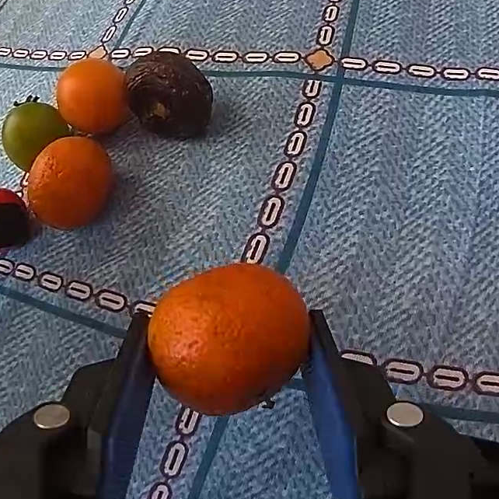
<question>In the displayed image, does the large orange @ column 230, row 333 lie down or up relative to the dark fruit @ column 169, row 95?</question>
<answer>down</answer>
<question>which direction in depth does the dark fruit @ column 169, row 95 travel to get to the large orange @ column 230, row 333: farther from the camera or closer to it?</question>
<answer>closer</answer>
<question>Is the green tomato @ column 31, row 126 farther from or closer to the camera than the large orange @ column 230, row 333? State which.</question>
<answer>farther</answer>
